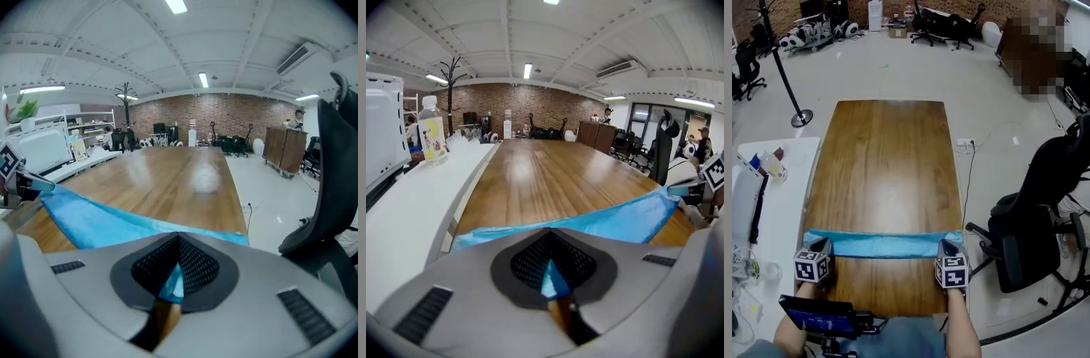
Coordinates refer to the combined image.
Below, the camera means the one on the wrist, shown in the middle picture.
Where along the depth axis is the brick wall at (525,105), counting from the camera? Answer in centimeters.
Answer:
378.5 centimeters.
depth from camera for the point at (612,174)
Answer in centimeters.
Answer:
32.1 centimeters.
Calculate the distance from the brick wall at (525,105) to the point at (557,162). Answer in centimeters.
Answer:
462.5 centimeters.
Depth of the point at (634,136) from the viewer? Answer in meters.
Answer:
3.026 meters.
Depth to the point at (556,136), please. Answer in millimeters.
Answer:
3738 millimeters.
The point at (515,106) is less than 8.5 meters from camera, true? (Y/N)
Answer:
Y.
